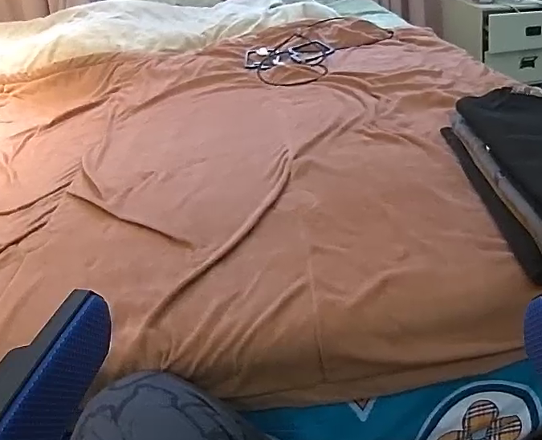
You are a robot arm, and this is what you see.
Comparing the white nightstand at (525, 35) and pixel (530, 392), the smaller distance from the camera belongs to pixel (530, 392).
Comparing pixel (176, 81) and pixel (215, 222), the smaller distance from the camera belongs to pixel (215, 222).
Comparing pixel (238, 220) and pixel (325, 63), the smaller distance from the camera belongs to pixel (238, 220).
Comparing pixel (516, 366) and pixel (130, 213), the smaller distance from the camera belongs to pixel (516, 366).
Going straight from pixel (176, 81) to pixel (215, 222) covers 53.0 centimetres.
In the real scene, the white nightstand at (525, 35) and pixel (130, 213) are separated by 174.8 centimetres, point to point.
